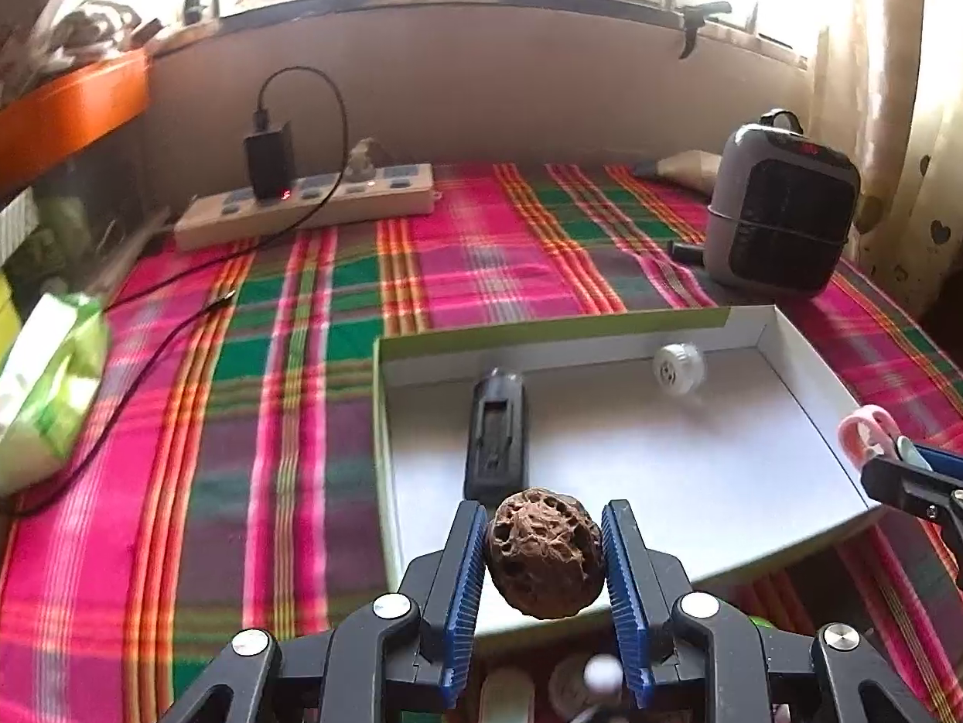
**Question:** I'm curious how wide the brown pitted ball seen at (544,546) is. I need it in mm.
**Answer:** 26 mm or so.

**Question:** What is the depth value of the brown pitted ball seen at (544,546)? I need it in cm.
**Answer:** Roughly 10.0 cm from the viewpoint.

